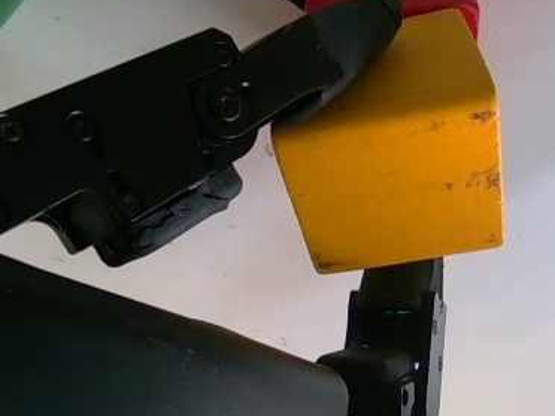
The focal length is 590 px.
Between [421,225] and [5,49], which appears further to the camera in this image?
[5,49]

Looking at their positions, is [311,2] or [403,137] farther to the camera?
[311,2]

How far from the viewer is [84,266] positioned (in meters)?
0.300

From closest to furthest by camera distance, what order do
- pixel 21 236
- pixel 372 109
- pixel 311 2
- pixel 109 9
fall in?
pixel 372 109
pixel 311 2
pixel 109 9
pixel 21 236

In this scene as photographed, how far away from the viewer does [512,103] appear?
22.4 centimetres

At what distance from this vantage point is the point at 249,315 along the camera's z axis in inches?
12.80

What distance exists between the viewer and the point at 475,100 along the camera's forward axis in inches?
4.11

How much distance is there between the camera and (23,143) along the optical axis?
0.254 feet

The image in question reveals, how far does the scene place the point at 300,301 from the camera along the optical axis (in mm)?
313

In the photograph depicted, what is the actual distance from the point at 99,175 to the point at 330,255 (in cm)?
6.1

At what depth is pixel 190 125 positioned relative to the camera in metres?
0.091

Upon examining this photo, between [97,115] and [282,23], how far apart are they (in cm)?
13.8

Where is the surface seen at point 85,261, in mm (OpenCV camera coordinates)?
(-96, 27, 297)

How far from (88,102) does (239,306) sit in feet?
0.810

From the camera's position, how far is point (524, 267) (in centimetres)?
28.5

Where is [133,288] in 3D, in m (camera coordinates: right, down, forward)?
(-0.077, 0.043, 0.314)

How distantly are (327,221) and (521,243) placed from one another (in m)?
0.185

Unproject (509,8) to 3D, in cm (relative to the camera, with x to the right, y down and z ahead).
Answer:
(7.9, -6.8, 19.9)

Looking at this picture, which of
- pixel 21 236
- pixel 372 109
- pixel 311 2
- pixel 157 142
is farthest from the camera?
pixel 21 236

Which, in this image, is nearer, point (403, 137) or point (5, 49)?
point (403, 137)

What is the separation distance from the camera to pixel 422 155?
11.1cm

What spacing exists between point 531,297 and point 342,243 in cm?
21.3
